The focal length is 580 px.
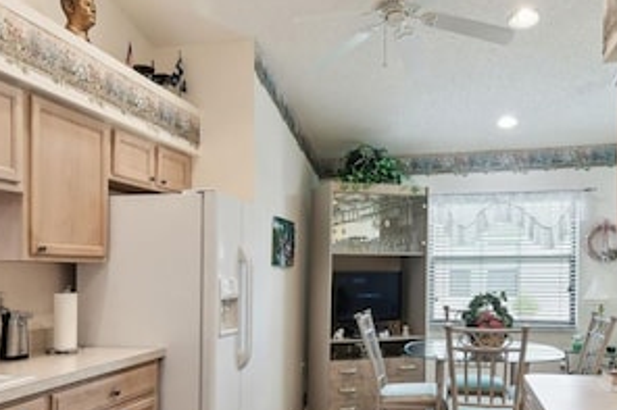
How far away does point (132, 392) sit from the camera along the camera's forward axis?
2774 mm

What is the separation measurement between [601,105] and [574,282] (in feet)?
5.31

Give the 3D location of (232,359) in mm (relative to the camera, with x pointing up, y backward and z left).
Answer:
(-895, -3229, 430)

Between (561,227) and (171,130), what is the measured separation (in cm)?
364

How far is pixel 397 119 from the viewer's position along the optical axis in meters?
5.08

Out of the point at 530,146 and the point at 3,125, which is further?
the point at 530,146

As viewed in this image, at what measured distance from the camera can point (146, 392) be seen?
9.54 feet

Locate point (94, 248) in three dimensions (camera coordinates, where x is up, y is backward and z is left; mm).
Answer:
(-248, -3061, 1106)

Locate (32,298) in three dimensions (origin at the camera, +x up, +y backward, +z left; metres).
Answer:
(-0.50, -2.99, 1.41)

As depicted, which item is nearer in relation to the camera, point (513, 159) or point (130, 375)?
point (130, 375)

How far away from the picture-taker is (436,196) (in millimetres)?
5660

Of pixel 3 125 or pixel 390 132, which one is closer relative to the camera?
pixel 3 125

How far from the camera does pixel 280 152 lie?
459 cm

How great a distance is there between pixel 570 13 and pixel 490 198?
222cm

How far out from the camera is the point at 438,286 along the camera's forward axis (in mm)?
5567

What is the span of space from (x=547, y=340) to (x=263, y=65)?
11.5 feet

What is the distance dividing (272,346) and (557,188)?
3.10 m

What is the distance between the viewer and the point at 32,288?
118 inches

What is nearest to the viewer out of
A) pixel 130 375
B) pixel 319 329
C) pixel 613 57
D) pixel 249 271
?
pixel 613 57

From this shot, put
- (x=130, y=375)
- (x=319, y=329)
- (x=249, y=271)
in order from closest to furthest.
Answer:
(x=130, y=375) < (x=249, y=271) < (x=319, y=329)

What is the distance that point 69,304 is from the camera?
2.96 m

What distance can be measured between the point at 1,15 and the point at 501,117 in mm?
3726

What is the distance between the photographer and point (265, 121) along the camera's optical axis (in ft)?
14.1
